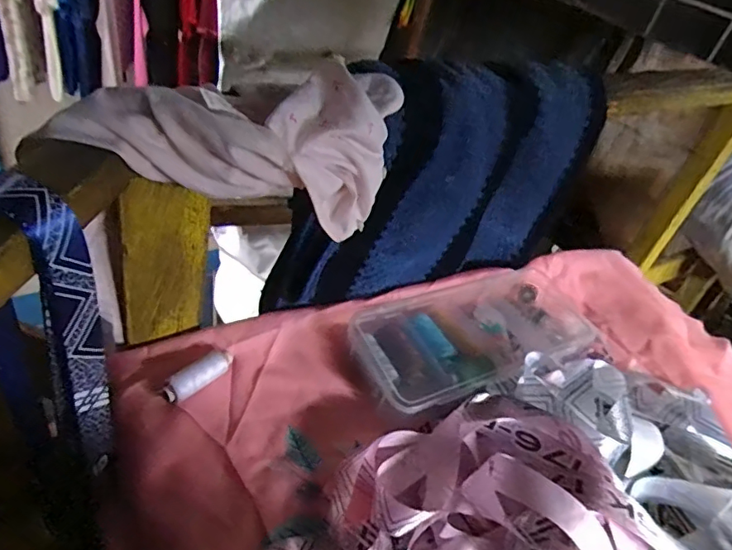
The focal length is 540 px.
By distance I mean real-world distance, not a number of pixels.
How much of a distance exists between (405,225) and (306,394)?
0.173 m

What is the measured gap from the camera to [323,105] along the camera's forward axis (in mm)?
363

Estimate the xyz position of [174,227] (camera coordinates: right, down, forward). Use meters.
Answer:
(-0.145, -0.036, 0.394)

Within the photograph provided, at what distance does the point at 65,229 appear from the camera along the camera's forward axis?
0.255 metres

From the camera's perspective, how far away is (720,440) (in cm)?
50.1

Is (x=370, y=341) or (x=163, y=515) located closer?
(x=163, y=515)

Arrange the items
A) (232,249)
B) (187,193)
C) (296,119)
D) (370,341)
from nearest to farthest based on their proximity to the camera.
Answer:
(296,119) → (187,193) → (370,341) → (232,249)

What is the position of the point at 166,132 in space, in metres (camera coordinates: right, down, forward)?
(-0.121, -0.086, 0.314)

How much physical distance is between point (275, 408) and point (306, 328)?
8.3 cm

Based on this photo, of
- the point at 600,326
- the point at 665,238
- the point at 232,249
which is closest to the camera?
the point at 600,326

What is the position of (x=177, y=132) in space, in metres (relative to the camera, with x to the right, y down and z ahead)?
(-0.114, -0.086, 0.314)

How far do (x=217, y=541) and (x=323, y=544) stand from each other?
7.3cm

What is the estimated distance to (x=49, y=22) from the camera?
64.48 inches

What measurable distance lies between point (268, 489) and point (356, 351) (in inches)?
5.42

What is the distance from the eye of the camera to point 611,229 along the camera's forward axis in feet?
6.846

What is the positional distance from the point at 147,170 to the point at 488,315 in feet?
1.270

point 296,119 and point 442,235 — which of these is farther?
point 442,235

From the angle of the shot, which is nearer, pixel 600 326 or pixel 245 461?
pixel 245 461

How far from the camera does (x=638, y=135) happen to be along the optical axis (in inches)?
76.32

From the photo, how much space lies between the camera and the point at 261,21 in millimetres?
1075

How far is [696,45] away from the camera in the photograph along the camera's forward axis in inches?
31.11

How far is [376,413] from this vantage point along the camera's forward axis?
46.1cm

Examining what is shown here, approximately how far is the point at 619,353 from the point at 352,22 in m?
0.928
